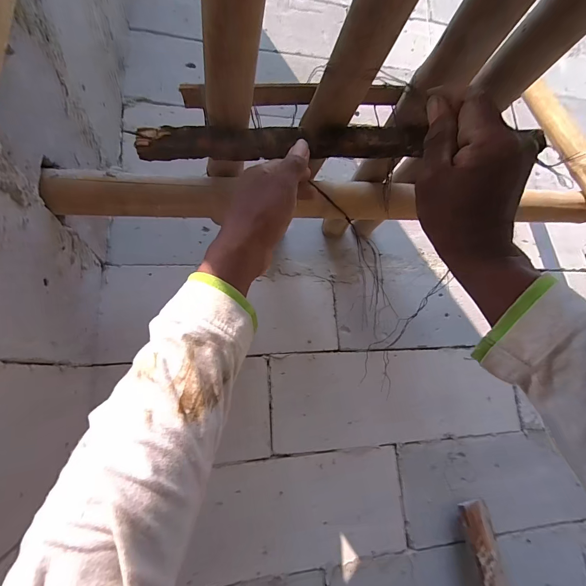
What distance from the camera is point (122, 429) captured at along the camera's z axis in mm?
180

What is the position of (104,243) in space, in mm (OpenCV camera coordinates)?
(-392, -103, 688)

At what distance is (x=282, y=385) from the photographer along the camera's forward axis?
27.90 inches

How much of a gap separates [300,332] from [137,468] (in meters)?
0.580

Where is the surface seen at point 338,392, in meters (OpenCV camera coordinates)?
(0.101, 0.219, 0.729)

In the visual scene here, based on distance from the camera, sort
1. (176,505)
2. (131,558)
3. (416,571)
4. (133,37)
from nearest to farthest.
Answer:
(131,558), (176,505), (416,571), (133,37)

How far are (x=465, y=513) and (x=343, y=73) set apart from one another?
32.35 inches

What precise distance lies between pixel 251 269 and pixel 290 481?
0.569 m

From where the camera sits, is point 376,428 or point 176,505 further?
point 376,428

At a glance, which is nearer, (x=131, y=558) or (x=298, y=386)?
(x=131, y=558)

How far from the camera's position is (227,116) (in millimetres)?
386

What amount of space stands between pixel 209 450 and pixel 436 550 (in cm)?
73.9

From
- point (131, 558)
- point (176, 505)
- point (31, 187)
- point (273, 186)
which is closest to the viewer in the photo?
point (131, 558)

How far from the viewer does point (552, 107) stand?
0.706 meters

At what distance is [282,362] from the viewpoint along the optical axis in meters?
0.719

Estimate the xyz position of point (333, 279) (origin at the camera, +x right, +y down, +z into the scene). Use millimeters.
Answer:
(96, -32, 781)

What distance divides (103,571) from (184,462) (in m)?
0.054

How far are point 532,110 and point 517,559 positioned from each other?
1025 millimetres

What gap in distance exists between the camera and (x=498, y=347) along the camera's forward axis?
0.218 m

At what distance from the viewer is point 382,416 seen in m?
0.734

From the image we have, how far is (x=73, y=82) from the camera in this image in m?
0.506

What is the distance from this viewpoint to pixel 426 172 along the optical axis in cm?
23.5

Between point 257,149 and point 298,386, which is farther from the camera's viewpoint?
point 298,386
